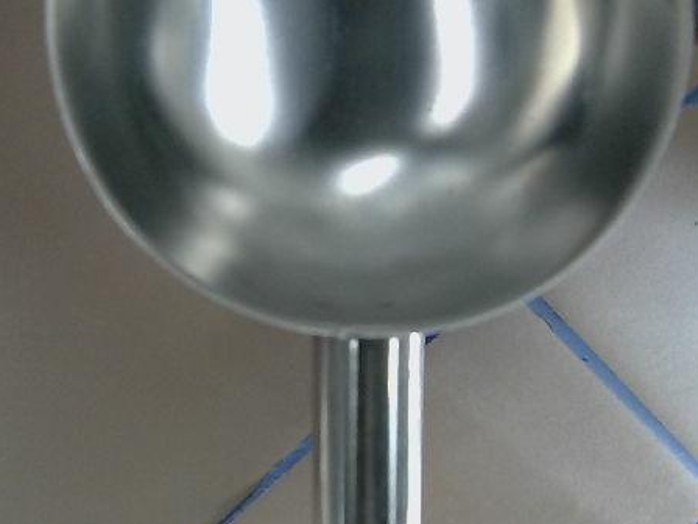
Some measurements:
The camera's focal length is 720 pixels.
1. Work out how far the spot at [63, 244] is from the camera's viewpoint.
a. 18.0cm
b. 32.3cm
b
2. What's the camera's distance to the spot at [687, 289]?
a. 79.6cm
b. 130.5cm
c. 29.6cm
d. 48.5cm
d
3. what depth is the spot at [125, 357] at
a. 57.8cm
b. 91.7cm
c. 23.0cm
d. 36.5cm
d
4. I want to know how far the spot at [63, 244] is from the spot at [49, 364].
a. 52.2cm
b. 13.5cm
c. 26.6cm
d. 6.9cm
d
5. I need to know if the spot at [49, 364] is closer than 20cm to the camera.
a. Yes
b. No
b
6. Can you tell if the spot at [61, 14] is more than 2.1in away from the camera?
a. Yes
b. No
a
